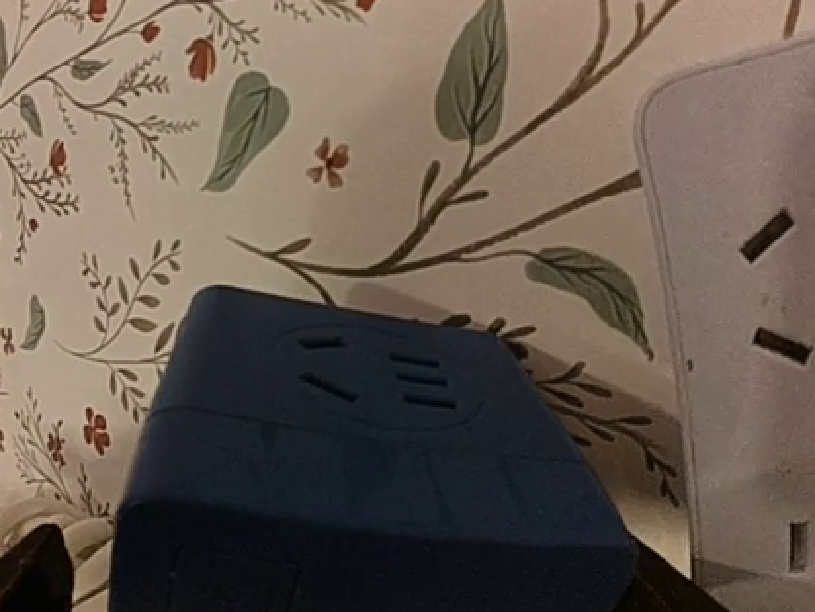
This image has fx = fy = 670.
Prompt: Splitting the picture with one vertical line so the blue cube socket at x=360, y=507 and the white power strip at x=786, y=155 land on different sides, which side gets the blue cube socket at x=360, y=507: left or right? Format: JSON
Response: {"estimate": "left"}

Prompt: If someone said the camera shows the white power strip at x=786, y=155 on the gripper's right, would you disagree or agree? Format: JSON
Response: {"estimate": "agree"}

